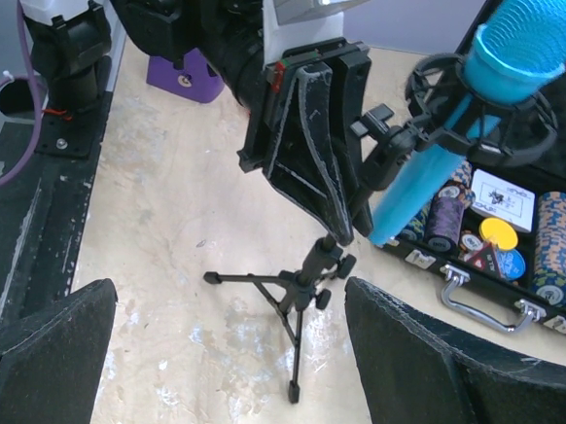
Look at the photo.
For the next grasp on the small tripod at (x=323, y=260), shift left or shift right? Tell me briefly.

Right, as far as I can tell.

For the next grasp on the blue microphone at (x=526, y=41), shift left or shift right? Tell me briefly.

Right, as far as I can tell.

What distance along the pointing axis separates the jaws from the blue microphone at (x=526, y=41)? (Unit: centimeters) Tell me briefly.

14.2 cm ahead.

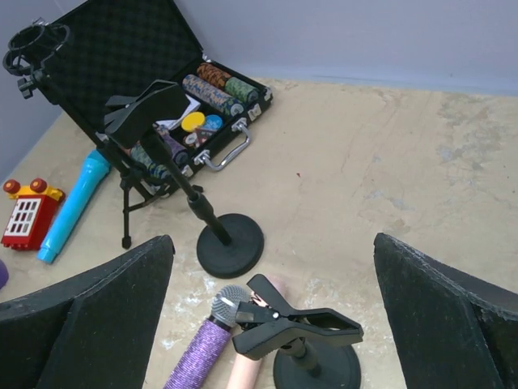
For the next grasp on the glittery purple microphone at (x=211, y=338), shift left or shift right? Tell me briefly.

Left, as far as I can tell.

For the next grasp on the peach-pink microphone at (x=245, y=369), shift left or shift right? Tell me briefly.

Left, as far as I can tell.

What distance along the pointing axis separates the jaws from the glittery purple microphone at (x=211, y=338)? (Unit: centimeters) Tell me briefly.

10.1 cm ahead.

